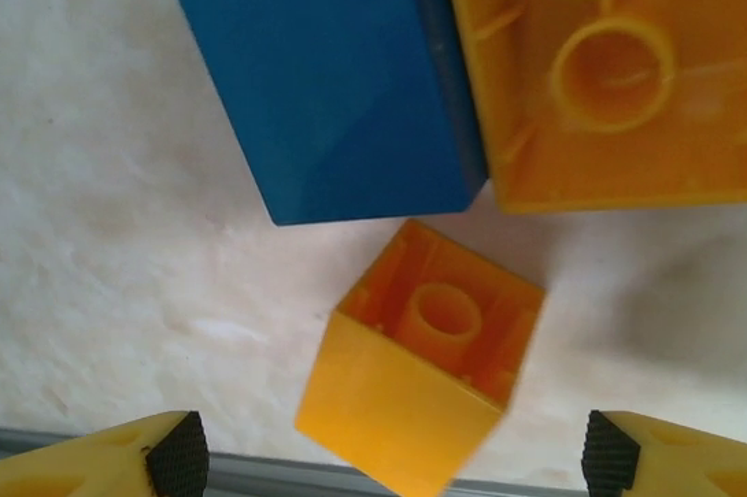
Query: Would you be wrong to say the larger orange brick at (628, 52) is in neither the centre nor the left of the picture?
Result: No.
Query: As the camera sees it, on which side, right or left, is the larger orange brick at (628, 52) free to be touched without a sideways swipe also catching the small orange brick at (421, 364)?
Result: Right.
